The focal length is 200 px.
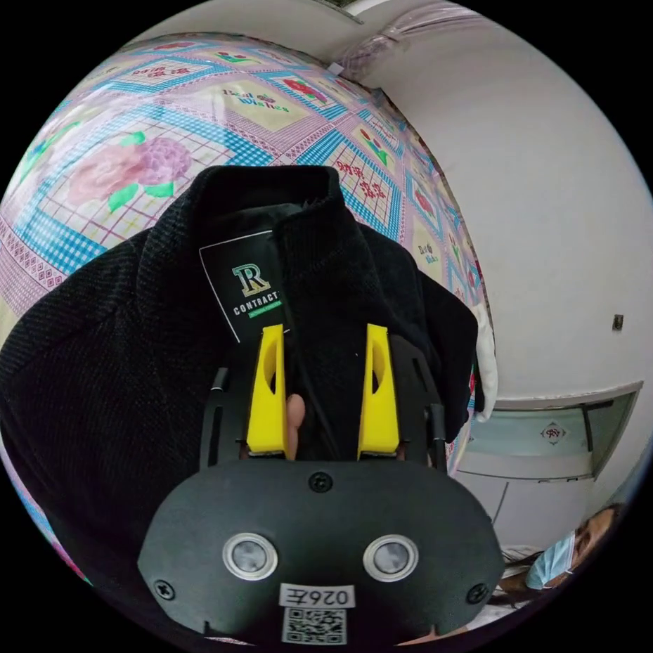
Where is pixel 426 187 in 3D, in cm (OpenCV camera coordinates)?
(35.5, -50.0, 55.3)

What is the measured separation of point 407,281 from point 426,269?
0.19 metres

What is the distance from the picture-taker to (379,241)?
218 millimetres

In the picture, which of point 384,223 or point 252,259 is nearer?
point 252,259

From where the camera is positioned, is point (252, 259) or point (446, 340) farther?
point (446, 340)

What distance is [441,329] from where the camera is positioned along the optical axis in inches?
10.08

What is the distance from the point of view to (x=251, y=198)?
0.13 meters

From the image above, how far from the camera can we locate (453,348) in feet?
0.84

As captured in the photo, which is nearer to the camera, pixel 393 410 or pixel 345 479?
pixel 345 479

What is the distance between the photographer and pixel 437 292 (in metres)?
0.26

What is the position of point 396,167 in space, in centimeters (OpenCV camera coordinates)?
(18.2, -42.1, 40.6)

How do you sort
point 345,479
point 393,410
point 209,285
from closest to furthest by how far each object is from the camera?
point 345,479
point 393,410
point 209,285

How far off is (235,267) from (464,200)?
106.8 cm

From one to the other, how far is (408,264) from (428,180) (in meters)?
0.69

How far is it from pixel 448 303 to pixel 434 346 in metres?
0.07

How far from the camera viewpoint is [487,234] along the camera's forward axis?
0.69 m

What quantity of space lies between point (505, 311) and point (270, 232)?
1132mm

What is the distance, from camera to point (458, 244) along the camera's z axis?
668 mm

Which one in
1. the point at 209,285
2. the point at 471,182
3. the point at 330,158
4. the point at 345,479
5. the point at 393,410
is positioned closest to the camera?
the point at 345,479

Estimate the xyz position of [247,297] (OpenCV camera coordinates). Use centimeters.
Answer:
(-5.8, -2.1, 13.8)

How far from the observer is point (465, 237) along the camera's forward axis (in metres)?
0.77

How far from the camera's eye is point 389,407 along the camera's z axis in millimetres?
73

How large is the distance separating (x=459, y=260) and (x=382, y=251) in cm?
60.3
